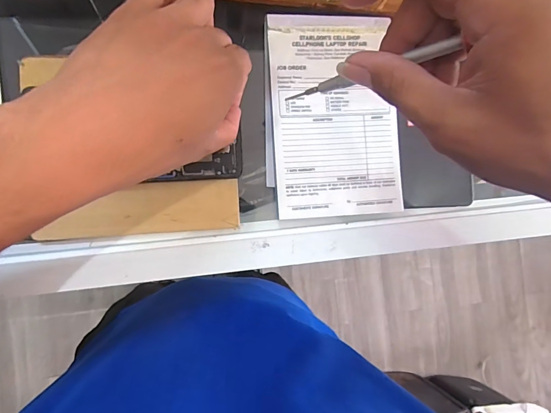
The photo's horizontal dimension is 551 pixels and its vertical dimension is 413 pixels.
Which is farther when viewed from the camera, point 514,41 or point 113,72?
point 113,72

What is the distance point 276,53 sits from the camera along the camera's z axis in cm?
29.8

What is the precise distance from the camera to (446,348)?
4.920 feet

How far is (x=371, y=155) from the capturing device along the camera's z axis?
1.027ft

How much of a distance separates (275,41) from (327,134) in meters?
0.085

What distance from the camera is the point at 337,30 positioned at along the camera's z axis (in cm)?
30.9

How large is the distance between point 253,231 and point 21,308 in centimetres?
127.8

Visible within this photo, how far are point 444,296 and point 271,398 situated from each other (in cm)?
146.8

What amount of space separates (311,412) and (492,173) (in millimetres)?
152

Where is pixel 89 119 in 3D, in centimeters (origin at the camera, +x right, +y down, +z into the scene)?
(-8.6, -4.0, 16.8)

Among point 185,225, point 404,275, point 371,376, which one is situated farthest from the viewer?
point 404,275

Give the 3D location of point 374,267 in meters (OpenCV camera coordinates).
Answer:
(0.380, 0.234, 1.447)

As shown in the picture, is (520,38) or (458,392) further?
(458,392)

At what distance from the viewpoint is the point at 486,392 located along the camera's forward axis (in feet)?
4.279

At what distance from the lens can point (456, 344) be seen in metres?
1.508

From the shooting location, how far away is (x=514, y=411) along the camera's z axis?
1.199 m

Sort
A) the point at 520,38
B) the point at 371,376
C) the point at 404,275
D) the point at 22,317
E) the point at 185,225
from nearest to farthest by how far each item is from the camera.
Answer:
1. the point at 520,38
2. the point at 371,376
3. the point at 185,225
4. the point at 22,317
5. the point at 404,275

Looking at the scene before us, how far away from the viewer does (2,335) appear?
1.194m

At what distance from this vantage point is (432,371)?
1507 mm

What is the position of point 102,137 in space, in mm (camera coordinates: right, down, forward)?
(-82, -32, 173)

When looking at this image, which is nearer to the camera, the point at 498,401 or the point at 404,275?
the point at 498,401

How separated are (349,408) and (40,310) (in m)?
1.357

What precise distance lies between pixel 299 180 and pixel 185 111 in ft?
0.428
